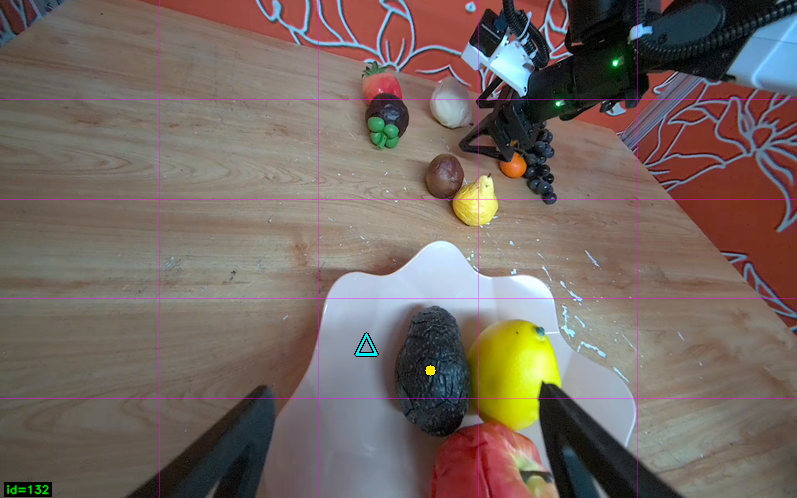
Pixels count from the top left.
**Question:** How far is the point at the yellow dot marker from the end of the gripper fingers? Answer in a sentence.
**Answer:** Measured at the fingertips, my distance to the point at the yellow dot marker is 10.2 cm.

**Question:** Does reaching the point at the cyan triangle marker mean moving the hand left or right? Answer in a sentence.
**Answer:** To center on the point at the cyan triangle marker, the arm must translate left.

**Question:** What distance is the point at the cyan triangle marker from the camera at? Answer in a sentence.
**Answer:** From the lens, the point at the cyan triangle marker is about 22.0 cm away.

